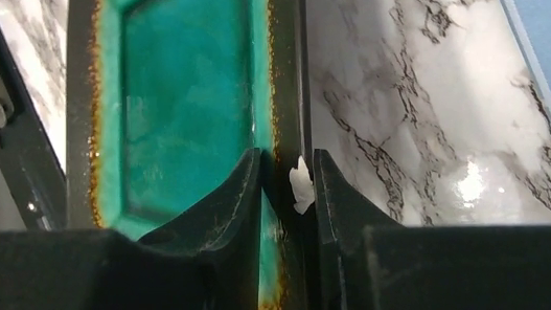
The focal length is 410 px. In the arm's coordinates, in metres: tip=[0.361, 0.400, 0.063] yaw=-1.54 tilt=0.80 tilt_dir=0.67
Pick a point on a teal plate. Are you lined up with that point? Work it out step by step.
Teal plate: at (186, 40)
Where the gripper would land if lowered vertically: (292, 159)
Offset right in the picture ≈ -0.078 m
Offset up in the picture ≈ 0.037 m
Picture right, in the arm's axes = (cos(yaw), sin(yaw)) = (cos(-1.54), sin(-1.54)) = (0.031, -1.000)
Picture up, in the arm's axes = (-sin(yaw), cos(yaw)) = (1.000, 0.031)
Move = offset right × picture right + offset up × picture up = -0.078 × (0.031, -1.000) + 0.037 × (1.000, 0.031) = (0.035, 0.079) m
Goal = tip + move = (0.361, 0.400) + (0.035, 0.079) = (0.396, 0.479) m
Distance to move = √(0.035² + 0.079²) = 0.086 m
Lined up (within 0.02 m)? 0.086 ≥ 0.02, so no
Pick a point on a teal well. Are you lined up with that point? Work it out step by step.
Teal well: at (184, 79)
Where the gripper would land if lowered vertically: (292, 159)
Offset right in the picture ≈ -0.078 m
Offset up in the picture ≈ 0.018 m
Picture right, in the arm's axes = (cos(yaw), sin(yaw)) = (cos(-1.54), sin(-1.54)) = (0.031, -1.000)
Picture up, in the arm's axes = (-sin(yaw), cos(yaw)) = (1.000, 0.031)
Move = offset right × picture right + offset up × picture up = -0.078 × (0.031, -1.000) + 0.018 × (1.000, 0.031) = (0.016, 0.079) m
Goal = tip + move = (0.361, 0.400) + (0.016, 0.079) = (0.377, 0.479) m
Distance to move = √(0.016² + 0.079²) = 0.081 m
Lined up (within 0.02 m)? 0.081 ≥ 0.02, so no
